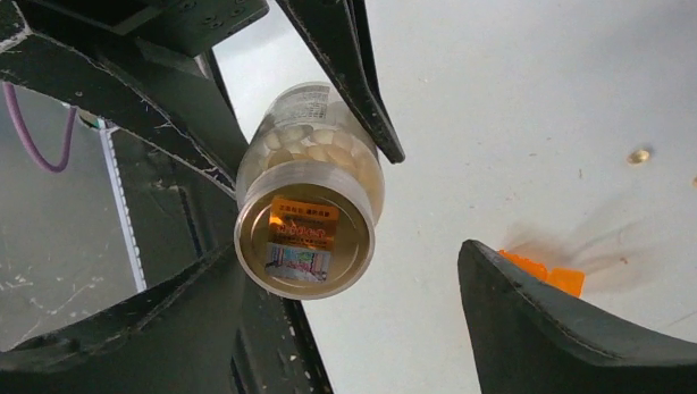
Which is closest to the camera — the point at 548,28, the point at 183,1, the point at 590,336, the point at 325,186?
the point at 590,336

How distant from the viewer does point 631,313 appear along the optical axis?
1.103ft

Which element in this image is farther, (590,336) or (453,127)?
(453,127)

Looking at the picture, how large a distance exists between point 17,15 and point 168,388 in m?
0.093

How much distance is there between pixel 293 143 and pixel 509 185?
0.270 m

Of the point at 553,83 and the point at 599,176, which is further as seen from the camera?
the point at 553,83

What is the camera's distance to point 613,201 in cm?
35.6

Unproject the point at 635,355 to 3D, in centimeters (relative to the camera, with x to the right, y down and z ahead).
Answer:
(3.7, 2.0, 6.2)

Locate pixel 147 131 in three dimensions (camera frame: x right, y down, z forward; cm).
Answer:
(-6.6, -2.2, 15.9)

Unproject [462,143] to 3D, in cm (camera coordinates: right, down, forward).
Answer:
(9.3, -4.4, 39.7)

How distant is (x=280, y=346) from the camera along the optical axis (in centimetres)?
39.8

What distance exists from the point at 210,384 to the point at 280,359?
0.298 m

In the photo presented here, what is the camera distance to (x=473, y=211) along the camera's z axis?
0.383 metres

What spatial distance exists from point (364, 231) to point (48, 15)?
98 millimetres

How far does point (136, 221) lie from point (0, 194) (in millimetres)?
187

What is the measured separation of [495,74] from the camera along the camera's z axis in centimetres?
40.2

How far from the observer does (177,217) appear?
451mm

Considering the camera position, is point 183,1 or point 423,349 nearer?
point 183,1

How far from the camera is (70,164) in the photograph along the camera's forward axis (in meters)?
0.506

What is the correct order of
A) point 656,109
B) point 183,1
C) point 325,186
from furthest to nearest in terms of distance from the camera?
1. point 656,109
2. point 183,1
3. point 325,186

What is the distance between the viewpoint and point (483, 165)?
0.388 m

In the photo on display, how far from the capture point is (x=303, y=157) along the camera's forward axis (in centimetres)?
14.3

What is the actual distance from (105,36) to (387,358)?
0.307m
